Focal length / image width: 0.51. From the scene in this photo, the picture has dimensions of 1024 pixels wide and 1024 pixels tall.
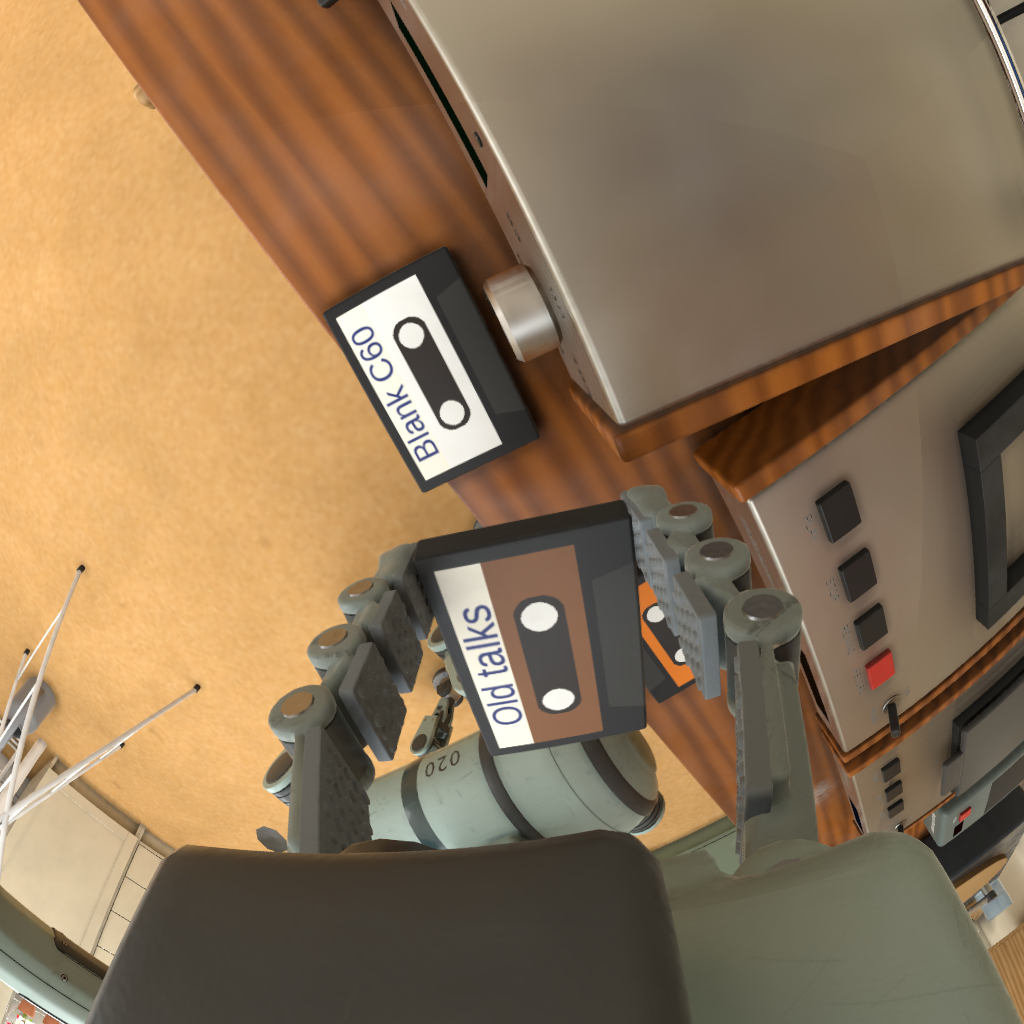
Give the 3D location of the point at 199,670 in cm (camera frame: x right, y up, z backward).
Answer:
(-88.3, -44.8, -125.0)

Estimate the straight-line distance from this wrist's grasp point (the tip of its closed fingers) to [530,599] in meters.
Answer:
0.01

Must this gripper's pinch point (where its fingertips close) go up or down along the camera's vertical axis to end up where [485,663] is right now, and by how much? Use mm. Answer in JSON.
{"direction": "down", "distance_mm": 33}

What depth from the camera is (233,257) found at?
33.42 inches

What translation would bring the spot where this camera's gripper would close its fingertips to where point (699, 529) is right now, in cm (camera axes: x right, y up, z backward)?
(4.2, 1.3, 2.4)

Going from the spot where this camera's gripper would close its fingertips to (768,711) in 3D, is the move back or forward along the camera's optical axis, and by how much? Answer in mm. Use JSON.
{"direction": "back", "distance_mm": 84}

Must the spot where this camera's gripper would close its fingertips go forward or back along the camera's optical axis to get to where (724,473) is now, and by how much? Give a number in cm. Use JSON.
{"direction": "forward", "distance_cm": 7.1}

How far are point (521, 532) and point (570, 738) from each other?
3.75 inches

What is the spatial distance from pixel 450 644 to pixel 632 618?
0.06 meters

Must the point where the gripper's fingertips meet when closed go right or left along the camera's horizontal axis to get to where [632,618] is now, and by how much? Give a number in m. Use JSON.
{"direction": "right", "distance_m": 0.034}

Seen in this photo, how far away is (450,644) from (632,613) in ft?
0.19

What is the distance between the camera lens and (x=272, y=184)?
7.73 inches

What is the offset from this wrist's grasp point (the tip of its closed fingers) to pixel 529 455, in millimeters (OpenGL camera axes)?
(4, 46, -111)

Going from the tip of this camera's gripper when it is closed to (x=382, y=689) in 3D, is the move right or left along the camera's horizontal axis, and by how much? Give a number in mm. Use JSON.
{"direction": "left", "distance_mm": 34}

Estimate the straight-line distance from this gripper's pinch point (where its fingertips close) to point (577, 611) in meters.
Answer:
0.02

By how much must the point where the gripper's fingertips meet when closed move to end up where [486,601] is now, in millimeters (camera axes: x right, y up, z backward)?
(-12, -9, -7)

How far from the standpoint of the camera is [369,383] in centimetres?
23.0

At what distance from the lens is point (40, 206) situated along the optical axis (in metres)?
0.72

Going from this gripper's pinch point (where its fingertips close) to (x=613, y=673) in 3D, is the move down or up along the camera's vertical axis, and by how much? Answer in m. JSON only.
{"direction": "down", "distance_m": 0.039}

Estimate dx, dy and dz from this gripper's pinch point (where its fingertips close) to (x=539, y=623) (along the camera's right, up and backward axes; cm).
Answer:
(0.4, -1.7, -1.3)
